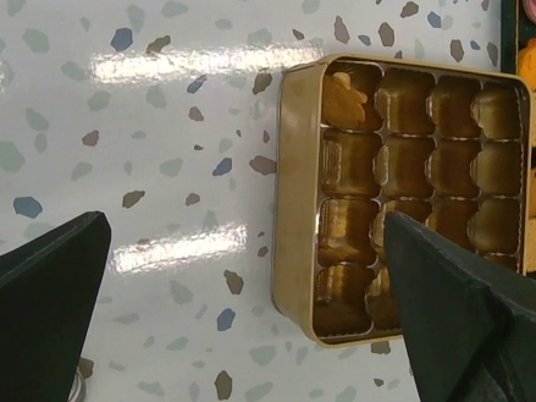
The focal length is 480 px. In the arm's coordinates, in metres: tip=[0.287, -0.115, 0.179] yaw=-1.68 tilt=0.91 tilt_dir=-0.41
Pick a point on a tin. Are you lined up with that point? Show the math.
Tin: at (294, 193)
Going straight down, the gripper lands at: (160, 182)
Error right in the image ≈ 0.080 m
Error up in the image ≈ -0.007 m
Image right, in the arm's axes = (cos(yaw), sin(yaw)) = (cos(-1.68), sin(-1.68)) = (-0.109, -0.994)
Image up, in the arm's axes = (-sin(yaw), cos(yaw)) = (0.994, -0.109)
Move = error right · image right + error up · image up = 0.080 · (-0.109, -0.994) + (-0.007) · (0.994, -0.109) = (-0.016, -0.079) m
New position = tip + move = (0.287, -0.115) + (-0.016, -0.079) = (0.271, -0.194) m
Distance to move = √((-0.016)² + (-0.079)²) = 0.081 m
Lined up (within 0.02 m)? 0.081 ≥ 0.02, so no
